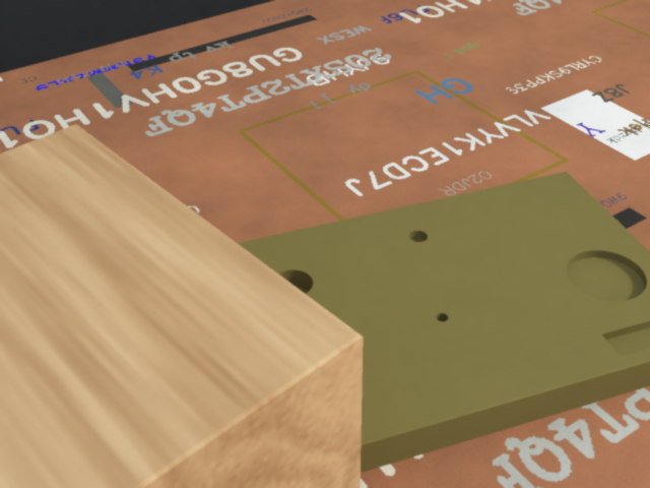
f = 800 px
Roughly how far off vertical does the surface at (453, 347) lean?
about 90 degrees

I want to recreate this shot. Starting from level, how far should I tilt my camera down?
about 39 degrees

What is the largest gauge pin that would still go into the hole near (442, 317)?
about 0.2 inches

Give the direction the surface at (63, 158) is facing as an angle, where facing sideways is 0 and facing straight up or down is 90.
about 90 degrees

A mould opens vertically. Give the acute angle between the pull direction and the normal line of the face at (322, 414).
about 90 degrees

